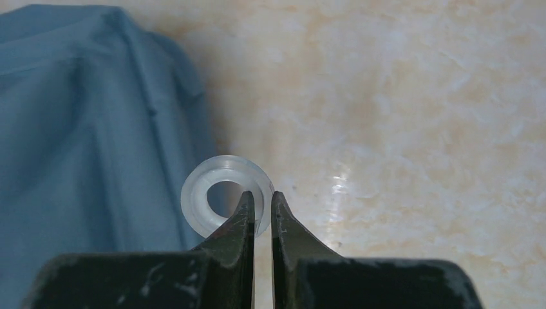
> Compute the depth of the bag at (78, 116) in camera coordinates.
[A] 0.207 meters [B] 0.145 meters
A
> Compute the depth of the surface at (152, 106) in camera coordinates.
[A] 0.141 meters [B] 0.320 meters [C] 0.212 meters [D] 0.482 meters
C
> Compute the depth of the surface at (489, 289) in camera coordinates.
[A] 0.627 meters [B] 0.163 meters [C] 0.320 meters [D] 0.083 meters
C
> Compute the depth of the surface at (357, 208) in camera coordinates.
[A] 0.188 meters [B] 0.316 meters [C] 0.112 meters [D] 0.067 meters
B
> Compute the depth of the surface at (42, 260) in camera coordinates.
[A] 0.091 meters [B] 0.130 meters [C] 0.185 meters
C
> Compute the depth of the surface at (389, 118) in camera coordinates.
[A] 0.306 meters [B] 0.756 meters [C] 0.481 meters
A
